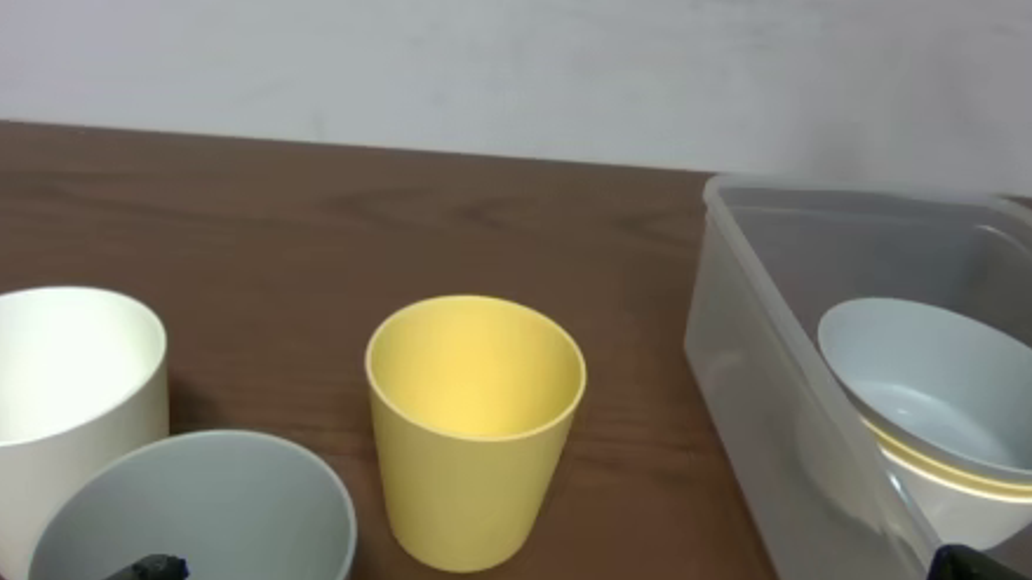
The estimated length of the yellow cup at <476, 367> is 0.103 meters.
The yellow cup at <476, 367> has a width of 0.063 meters.
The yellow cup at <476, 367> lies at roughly 0.302 meters from the camera.
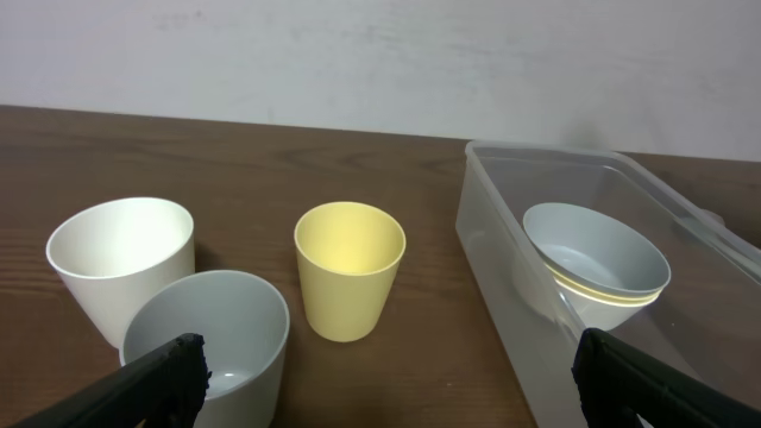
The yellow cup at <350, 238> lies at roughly 0.302 meters from the camera.
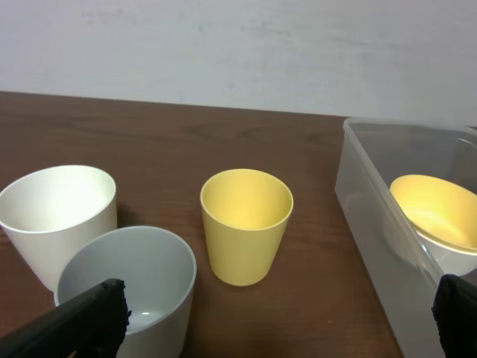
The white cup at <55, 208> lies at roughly 0.266 meters from the camera.
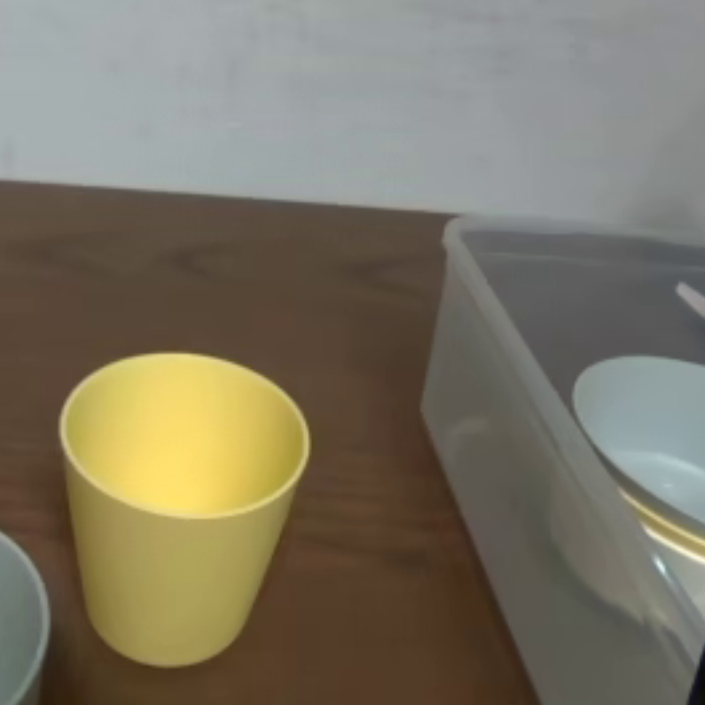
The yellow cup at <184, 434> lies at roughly 0.302 meters from the camera.
